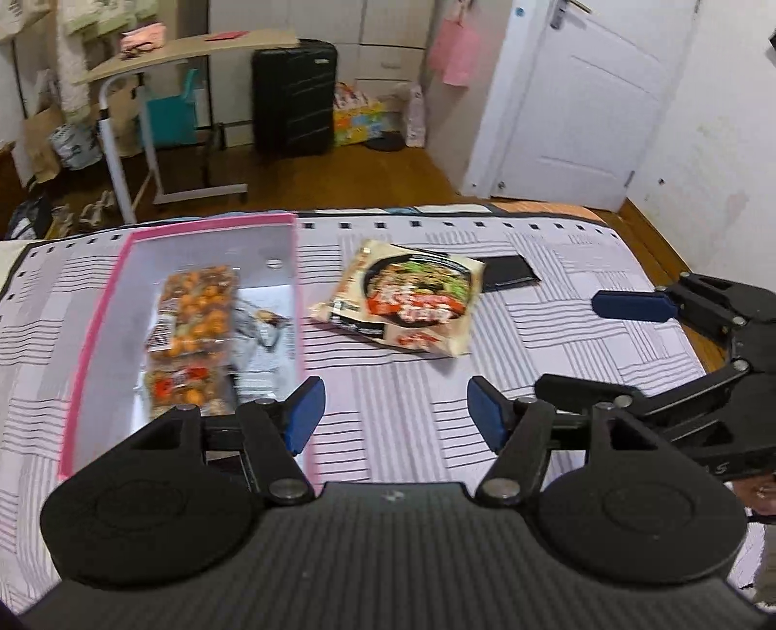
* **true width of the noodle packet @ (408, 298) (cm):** 15.3
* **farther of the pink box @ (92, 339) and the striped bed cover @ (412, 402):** striped bed cover
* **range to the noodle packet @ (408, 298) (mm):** 381
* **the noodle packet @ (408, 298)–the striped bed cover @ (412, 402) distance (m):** 0.108
